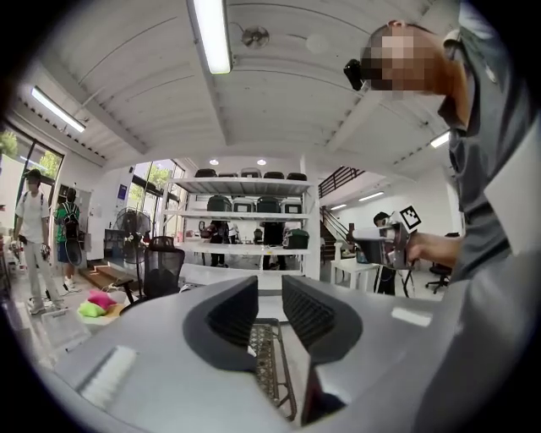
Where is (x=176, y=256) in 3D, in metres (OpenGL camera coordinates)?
(-1.040, -0.451, -1.138)

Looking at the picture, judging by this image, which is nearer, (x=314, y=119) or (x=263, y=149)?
(x=314, y=119)

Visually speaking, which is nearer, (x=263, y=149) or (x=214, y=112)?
(x=214, y=112)

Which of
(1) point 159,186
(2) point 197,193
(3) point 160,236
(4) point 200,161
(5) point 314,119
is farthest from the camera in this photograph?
(4) point 200,161

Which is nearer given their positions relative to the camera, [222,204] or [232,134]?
[222,204]

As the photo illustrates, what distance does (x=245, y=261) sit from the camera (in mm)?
3767

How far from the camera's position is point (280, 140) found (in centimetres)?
215.7

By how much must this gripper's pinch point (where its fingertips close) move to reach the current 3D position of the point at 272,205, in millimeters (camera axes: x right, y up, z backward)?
(-14, 179, -1530)

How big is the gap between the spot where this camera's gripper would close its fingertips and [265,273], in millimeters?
1834

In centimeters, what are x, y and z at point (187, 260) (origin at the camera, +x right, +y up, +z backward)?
(-259.5, -137.2, -330.2)

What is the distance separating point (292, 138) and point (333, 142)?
28.81 inches

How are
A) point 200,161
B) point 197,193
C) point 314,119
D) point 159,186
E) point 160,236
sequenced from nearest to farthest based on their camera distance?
point 160,236 → point 314,119 → point 197,193 → point 159,186 → point 200,161

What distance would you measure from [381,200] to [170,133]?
645.9cm

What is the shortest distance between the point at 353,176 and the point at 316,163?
321.1 centimetres

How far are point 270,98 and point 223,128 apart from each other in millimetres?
838

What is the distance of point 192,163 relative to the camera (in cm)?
597.6

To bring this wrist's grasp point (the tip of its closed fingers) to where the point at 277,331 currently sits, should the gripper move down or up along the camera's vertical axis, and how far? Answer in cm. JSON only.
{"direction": "down", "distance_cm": 62.7}

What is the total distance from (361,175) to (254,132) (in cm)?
376.4

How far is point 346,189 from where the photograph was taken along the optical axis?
4.535 metres

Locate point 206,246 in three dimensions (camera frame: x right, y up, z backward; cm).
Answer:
(-83.3, -39.9, -146.5)

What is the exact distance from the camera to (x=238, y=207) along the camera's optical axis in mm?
1619

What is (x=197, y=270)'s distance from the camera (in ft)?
5.152

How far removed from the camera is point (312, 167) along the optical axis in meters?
2.080

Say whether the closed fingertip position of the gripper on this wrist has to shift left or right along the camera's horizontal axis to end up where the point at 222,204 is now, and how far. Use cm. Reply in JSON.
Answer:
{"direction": "left", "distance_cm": 64.9}

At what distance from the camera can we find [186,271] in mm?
1426

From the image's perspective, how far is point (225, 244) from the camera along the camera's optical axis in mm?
1773

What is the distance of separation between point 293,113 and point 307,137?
0.581 m
